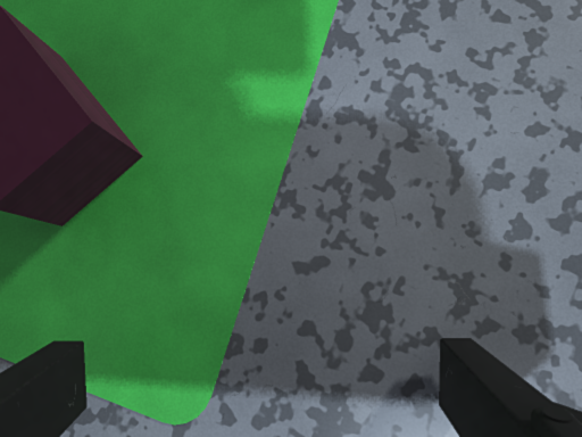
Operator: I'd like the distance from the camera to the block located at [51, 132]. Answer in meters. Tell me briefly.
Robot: Estimated at 0.13 metres.
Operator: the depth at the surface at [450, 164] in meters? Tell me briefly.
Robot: 0.14 metres or so.
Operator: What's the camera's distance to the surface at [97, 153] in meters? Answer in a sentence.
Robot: It's roughly 0.14 metres from the lens.
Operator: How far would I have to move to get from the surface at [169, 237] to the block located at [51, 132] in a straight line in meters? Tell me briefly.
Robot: ~0.05 metres
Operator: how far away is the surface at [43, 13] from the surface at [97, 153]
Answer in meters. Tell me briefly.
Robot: 0.08 metres
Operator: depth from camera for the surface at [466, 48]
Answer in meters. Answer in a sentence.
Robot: I'd estimate 0.15 metres.
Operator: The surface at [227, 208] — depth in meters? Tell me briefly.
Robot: 0.15 metres from the camera.
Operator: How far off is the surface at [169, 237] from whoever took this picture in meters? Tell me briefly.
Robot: Roughly 0.15 metres.
